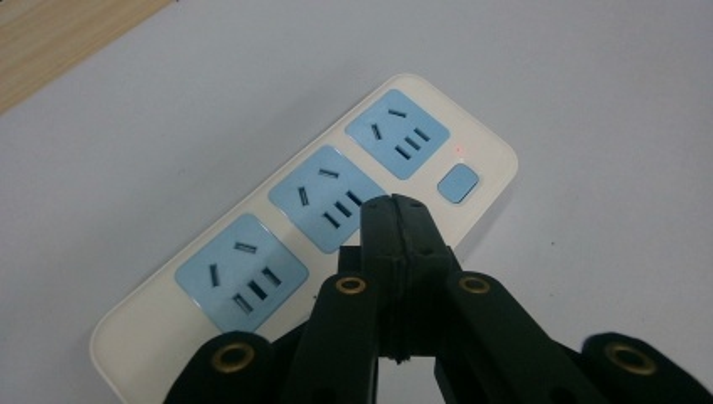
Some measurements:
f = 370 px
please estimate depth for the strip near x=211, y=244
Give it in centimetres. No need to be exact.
~13 centimetres
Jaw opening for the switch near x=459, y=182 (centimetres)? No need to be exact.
~1 centimetre
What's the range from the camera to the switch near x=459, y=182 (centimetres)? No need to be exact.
~15 centimetres
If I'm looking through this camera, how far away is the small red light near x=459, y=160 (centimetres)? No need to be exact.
~15 centimetres
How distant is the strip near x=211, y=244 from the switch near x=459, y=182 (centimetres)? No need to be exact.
~10 centimetres
